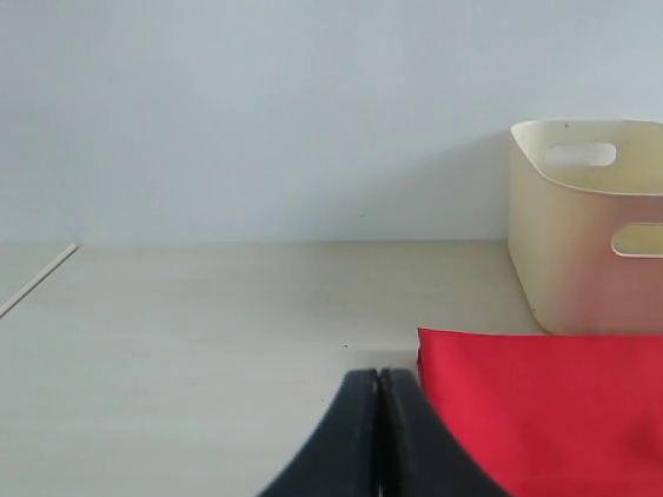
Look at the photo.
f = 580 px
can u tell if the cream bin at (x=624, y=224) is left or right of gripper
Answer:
right
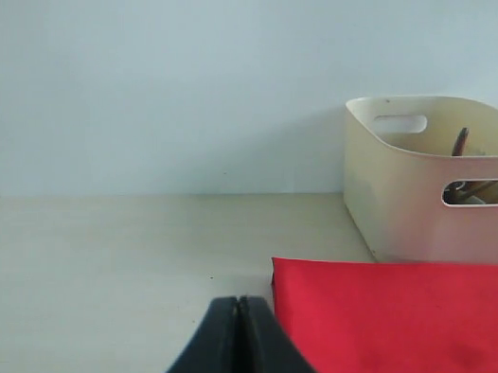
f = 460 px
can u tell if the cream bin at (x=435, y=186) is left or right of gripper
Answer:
right
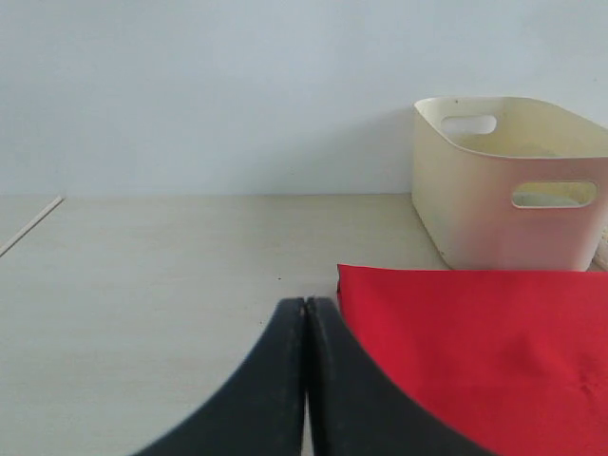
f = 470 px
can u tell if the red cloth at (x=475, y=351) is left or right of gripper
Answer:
right
